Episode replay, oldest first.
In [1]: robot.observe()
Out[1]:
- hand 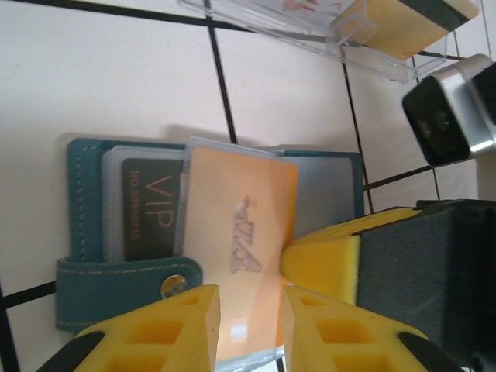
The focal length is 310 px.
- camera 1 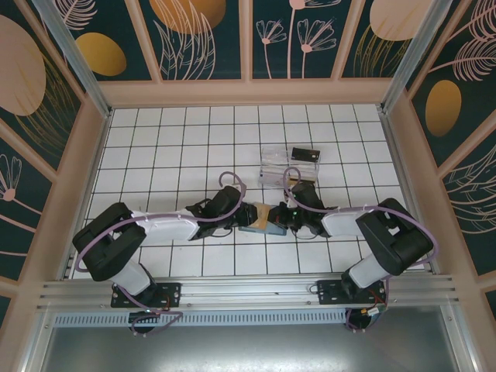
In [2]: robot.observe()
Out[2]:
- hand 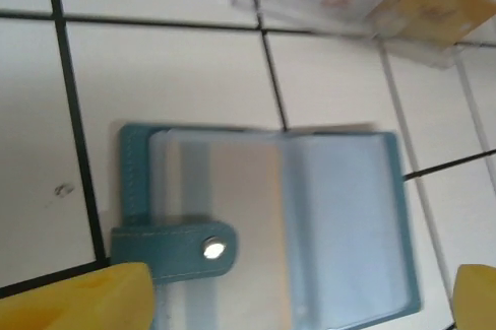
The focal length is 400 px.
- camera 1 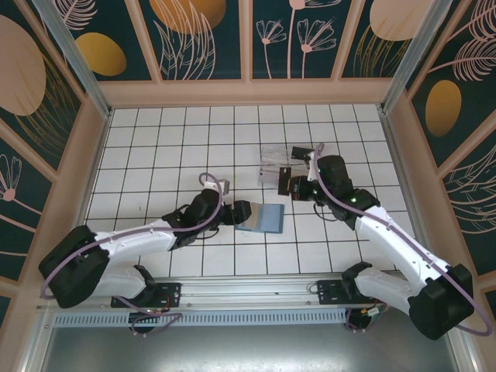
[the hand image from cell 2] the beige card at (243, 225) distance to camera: 17.6 cm
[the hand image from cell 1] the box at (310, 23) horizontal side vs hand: right
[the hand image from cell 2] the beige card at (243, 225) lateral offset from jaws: left by 2.5 cm
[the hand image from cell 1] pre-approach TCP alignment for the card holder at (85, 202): left by 5.7 cm, up by 2.1 cm
